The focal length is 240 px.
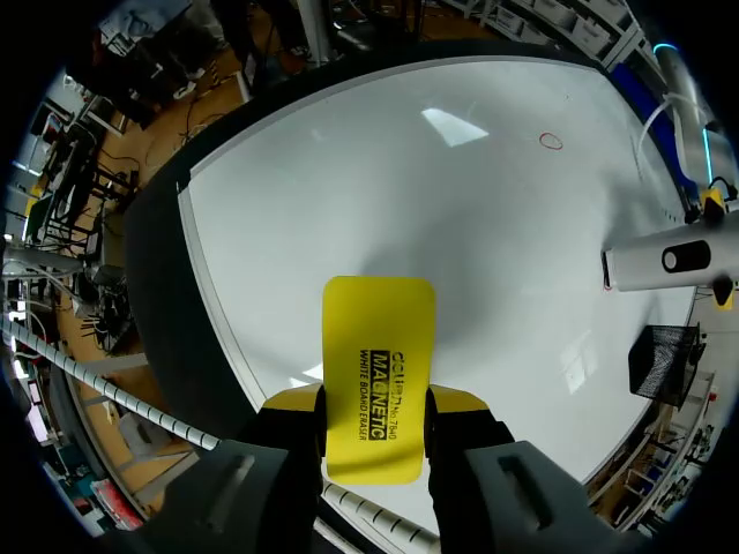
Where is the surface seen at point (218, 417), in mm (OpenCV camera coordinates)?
(-146, 126, 166)

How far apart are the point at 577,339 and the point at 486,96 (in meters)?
0.269

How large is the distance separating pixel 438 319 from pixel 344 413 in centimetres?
10.1

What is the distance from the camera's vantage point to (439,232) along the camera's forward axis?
0.176 metres

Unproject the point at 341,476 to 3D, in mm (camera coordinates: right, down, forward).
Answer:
(-17, 94, 90)

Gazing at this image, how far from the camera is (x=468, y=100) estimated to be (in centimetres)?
18.8

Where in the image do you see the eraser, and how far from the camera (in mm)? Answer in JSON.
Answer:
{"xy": [378, 369], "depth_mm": 94}

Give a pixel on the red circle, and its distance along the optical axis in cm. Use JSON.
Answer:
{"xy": [551, 141], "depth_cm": 18.3}

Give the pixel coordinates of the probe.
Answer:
[658,261]

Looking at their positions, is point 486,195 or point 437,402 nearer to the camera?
point 437,402

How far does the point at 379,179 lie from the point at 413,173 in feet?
0.093

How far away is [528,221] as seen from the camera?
0.576 feet

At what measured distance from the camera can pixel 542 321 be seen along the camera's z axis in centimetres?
16.8

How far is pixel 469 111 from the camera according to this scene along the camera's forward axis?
186 mm

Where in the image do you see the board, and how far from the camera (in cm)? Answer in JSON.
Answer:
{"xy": [381, 196], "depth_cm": 17.9}

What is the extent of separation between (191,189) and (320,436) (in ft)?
0.835

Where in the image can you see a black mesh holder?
[666,361]

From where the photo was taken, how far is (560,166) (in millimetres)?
180

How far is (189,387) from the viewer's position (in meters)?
0.169

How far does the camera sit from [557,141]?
0.601 ft

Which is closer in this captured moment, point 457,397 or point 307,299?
point 457,397
